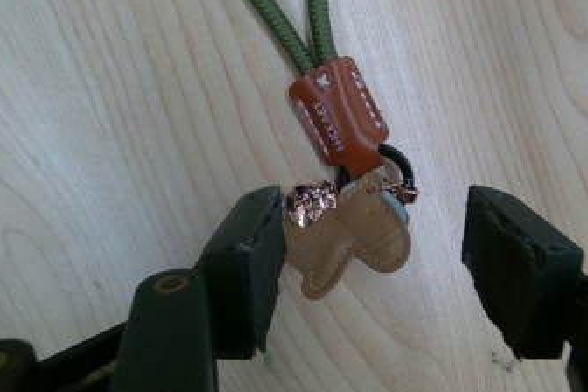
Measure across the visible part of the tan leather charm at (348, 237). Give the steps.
Real span ≈ 4.0 cm
Opposite edges: (293, 265), (398, 213)
Span in pixels = sqrt((398 - 293)^2 + (265 - 213)^2) = 117 px
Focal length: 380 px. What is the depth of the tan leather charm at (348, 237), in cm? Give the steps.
Depth = focal length * real span / span in pixels = 380 * 4.0 / 117 = 13.0 cm
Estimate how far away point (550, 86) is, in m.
0.15
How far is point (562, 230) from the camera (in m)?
0.16
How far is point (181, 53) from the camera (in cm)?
13.1
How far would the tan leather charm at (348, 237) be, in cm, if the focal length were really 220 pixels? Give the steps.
Depth = focal length * real span / span in pixels = 220 * 4.0 / 117 = 7.5 cm
